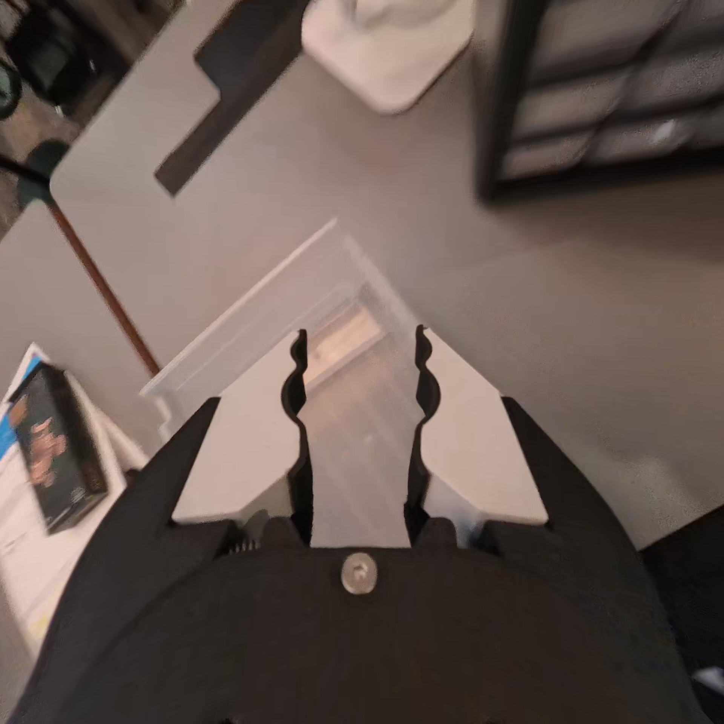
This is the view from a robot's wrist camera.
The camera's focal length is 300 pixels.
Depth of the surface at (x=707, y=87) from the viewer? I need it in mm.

171mm

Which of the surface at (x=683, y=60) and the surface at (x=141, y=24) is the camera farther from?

the surface at (x=141, y=24)

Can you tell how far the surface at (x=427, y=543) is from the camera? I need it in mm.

56mm

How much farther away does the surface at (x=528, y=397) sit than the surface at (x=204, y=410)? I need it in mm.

181mm

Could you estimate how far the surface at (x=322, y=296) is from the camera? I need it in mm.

276mm

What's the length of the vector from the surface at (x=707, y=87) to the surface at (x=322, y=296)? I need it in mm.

270mm

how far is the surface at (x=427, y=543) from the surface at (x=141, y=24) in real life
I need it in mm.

2128mm

